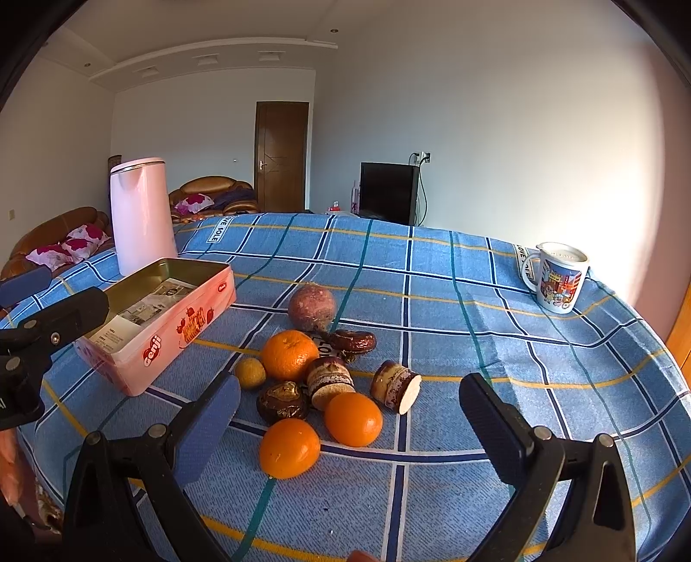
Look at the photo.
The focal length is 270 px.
Checking: how far is pixel <160, 115> from my camera right now?
A: 0.98 meters
B: 4.18 meters
C: 1.58 meters
D: 2.57 meters

D

Checking: how far is pixel <191, 266> from my camera right now?
A: 0.33 meters
B: 0.71 meters

A

Checking: how far is pixel <394, 214> from my camera right now?
A: 1.77 meters
B: 0.93 meters

A

